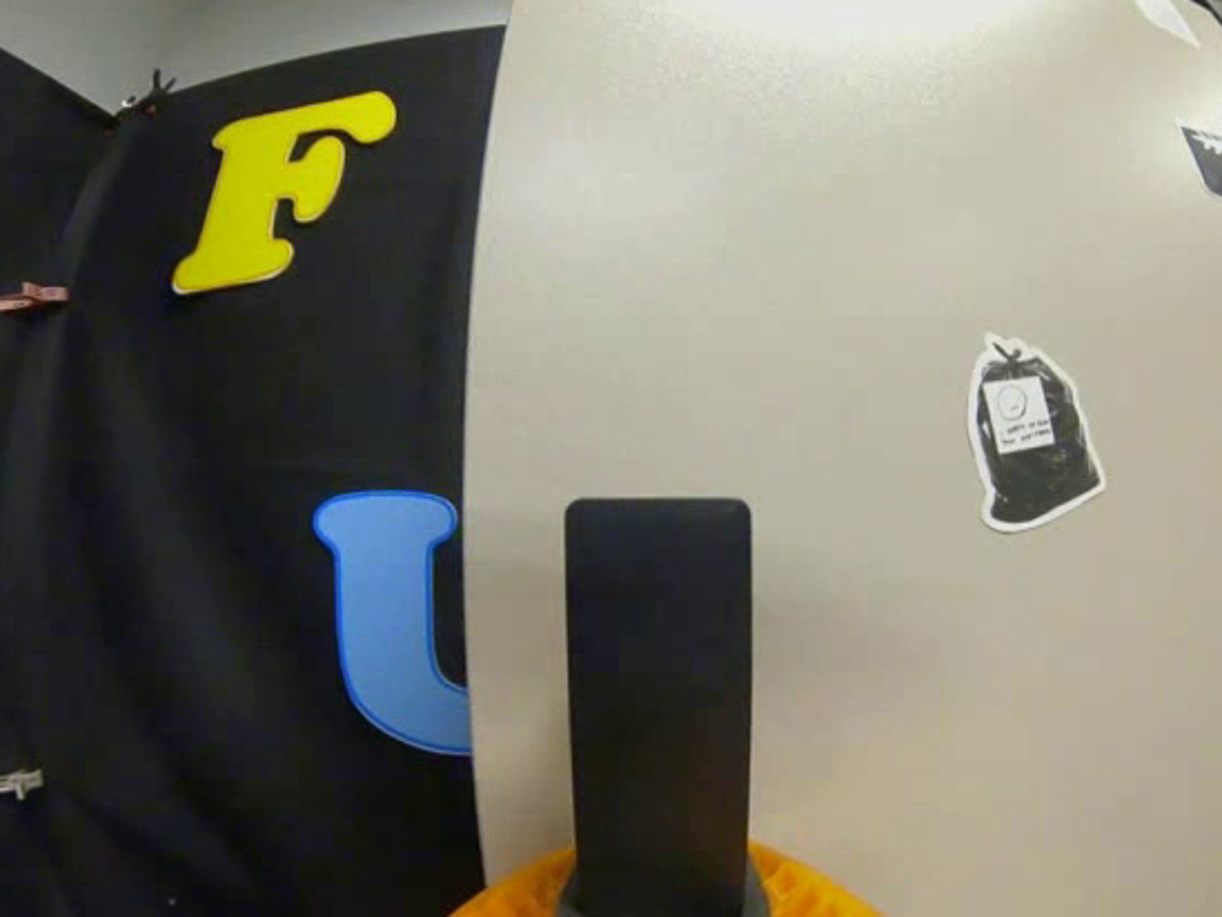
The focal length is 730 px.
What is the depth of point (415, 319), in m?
0.665
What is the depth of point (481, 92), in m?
0.678
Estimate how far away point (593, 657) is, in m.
0.106
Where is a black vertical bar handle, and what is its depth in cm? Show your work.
Position in the image: (659, 553)
Edges: (575, 789), (749, 789)
Apparent size = 749 - 575 = 174 px
Physical size ≈ 2.7 cm
Depth = focal length · physical size / apparent size = 730 · 2.7 / 174 = 11.3 cm
